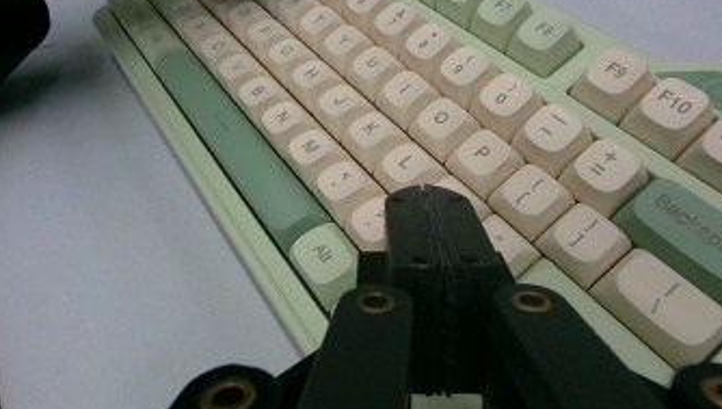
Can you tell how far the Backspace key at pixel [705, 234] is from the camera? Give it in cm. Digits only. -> 11
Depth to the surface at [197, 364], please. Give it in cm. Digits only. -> 16
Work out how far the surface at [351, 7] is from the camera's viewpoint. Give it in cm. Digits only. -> 19
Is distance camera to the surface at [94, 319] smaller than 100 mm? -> No.
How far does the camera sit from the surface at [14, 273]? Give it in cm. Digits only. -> 20
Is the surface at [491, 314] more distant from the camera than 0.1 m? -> No.
